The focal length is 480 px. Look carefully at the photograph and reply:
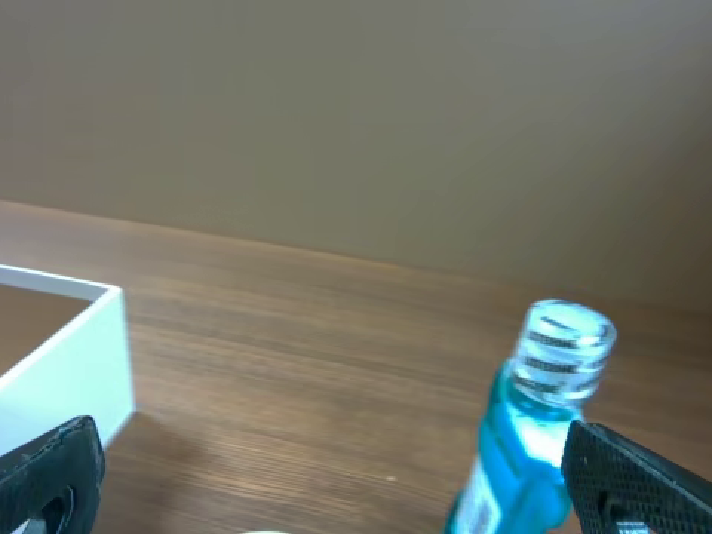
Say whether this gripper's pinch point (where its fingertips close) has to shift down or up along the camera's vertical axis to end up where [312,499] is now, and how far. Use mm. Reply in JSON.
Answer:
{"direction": "down", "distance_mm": 110}

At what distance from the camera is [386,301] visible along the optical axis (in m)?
0.54

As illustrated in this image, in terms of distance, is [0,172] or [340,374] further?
[0,172]

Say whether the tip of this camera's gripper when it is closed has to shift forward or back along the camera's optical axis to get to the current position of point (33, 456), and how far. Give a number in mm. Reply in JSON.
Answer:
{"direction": "back", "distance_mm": 22}

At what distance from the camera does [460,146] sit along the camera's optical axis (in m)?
0.56

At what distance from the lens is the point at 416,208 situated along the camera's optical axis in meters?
0.60

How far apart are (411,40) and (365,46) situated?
5.0 cm

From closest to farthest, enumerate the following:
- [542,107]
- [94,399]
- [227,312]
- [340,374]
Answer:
1. [94,399]
2. [340,374]
3. [227,312]
4. [542,107]

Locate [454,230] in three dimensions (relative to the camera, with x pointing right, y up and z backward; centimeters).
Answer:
(12.3, 4.6, -60.8)

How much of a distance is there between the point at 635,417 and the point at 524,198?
0.27 metres

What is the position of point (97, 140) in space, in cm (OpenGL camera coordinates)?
(-33.5, 16.4, -61.1)

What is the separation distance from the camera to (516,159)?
0.56 m

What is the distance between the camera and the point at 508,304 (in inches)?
22.55

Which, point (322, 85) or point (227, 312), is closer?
point (227, 312)

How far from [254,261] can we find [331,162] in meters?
0.15

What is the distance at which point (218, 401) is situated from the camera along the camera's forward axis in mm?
365

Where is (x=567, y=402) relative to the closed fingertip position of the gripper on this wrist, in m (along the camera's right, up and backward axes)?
(0.082, -0.017, -0.088)

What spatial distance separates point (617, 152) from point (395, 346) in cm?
33.9

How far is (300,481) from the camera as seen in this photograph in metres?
0.31

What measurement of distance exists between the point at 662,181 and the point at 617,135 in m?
0.08

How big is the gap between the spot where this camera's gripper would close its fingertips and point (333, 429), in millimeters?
274

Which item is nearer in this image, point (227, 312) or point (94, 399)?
point (94, 399)

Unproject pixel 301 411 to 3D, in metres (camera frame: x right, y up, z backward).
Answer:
(-0.042, -0.111, -0.368)

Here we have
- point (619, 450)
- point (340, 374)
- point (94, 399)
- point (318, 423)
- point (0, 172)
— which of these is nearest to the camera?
point (619, 450)

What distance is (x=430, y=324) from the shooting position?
1.667ft

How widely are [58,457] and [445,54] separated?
1.758ft

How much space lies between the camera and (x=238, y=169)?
23.90 inches
